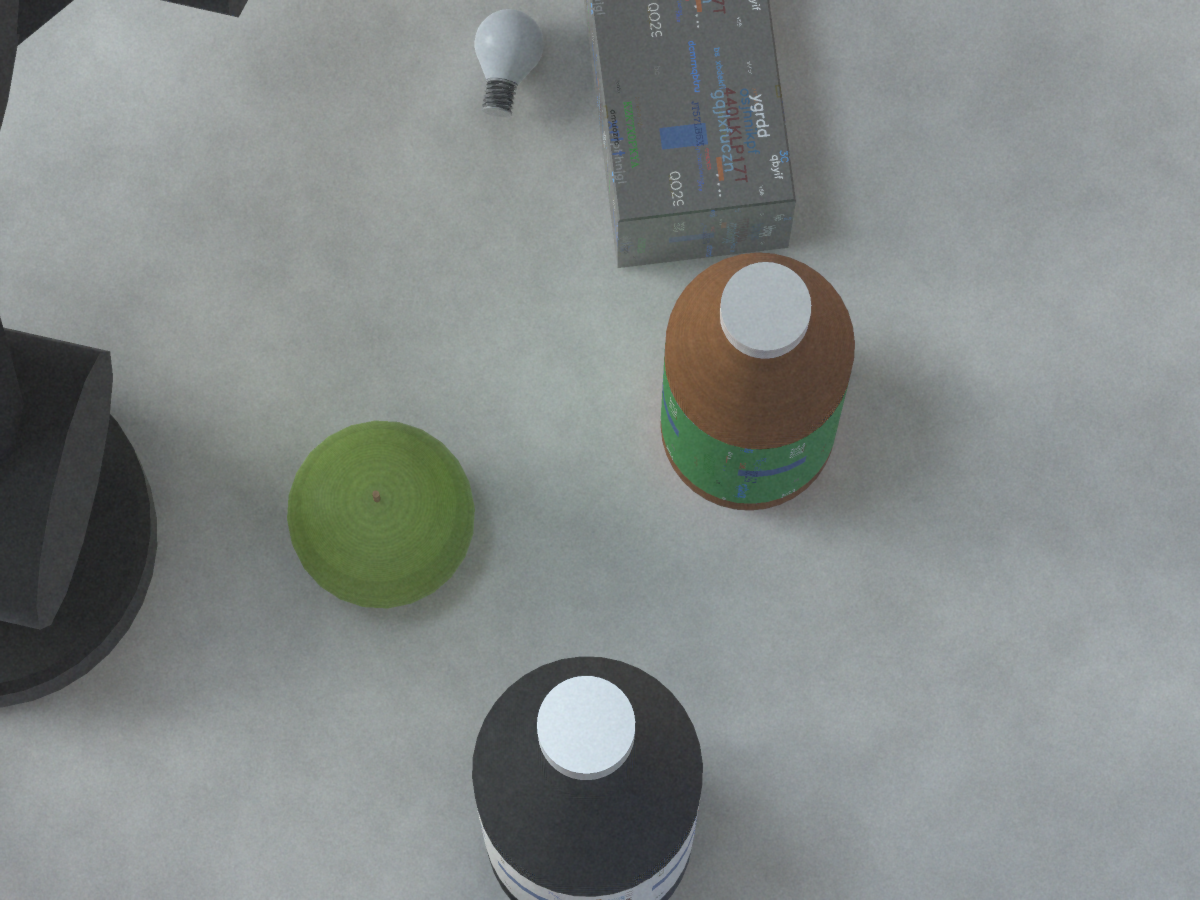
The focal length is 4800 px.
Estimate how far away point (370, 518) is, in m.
1.720
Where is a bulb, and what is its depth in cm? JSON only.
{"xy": [506, 56], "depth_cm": 179.2}
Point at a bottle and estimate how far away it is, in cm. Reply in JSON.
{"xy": [754, 380], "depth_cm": 161.9}
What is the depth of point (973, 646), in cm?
177.4
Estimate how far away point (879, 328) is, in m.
1.796
